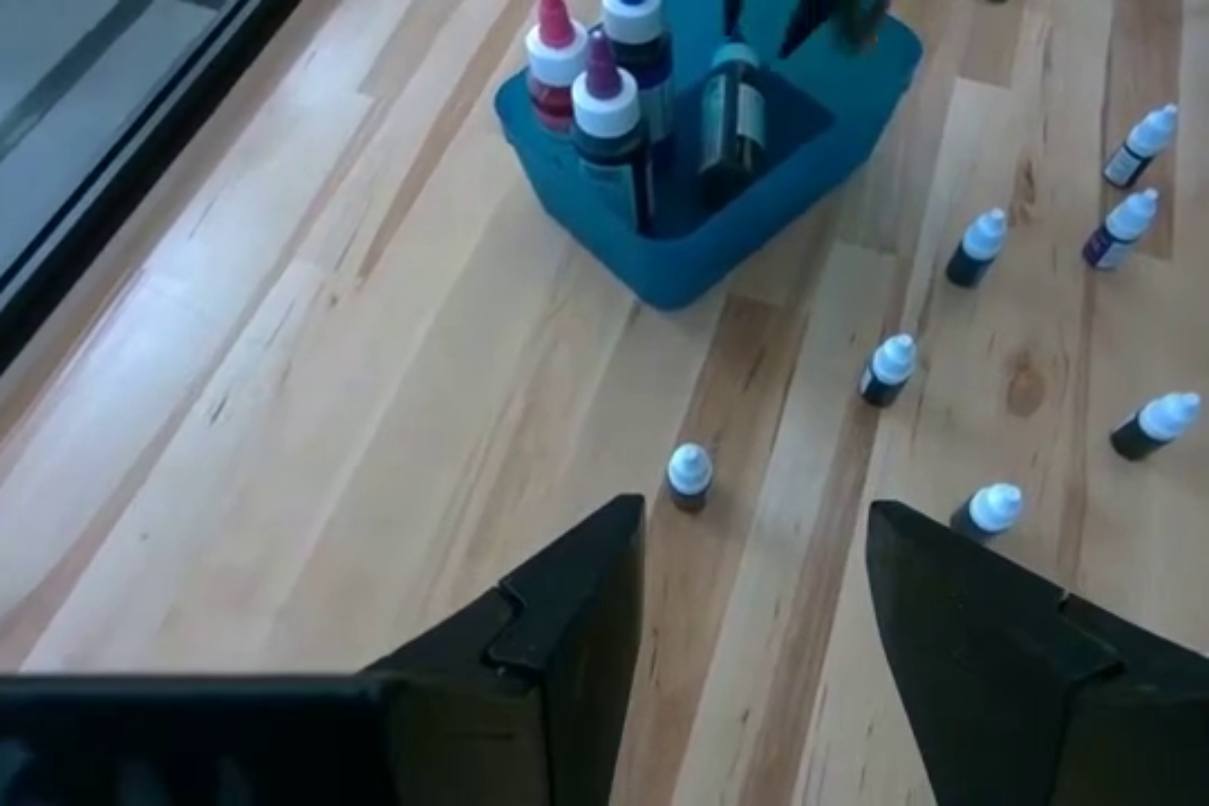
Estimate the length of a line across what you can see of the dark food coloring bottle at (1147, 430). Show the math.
True size: about 4.4 cm
Edge pixels: (1115, 450), (1199, 398)
Size in pixels = sqrt((1199 - 1115)^2 + (450 - 398)^2) = 99 px
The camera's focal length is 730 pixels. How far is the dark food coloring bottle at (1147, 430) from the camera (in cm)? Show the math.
Depth = focal length * true size / size in pixels = 730 * 4.4 / 99 = 32.4 cm
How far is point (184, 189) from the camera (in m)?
0.389
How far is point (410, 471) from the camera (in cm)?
32.6
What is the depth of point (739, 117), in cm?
35.1
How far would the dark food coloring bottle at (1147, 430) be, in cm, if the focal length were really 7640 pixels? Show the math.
Depth = focal length * true size / size in pixels = 7640 * 4.4 / 99 = 339.6 cm
